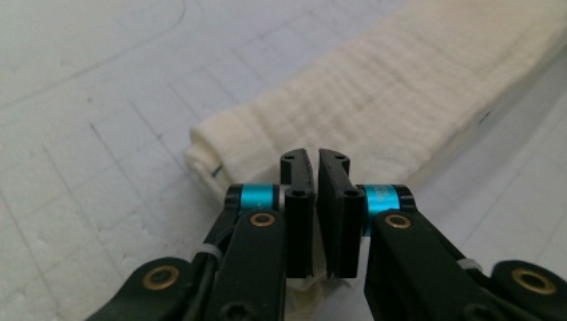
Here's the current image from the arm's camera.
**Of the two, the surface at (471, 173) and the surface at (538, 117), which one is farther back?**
surface at (538, 117)

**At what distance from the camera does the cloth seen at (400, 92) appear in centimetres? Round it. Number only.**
15

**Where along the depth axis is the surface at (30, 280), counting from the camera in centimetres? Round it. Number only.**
10

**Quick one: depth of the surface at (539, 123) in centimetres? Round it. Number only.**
16

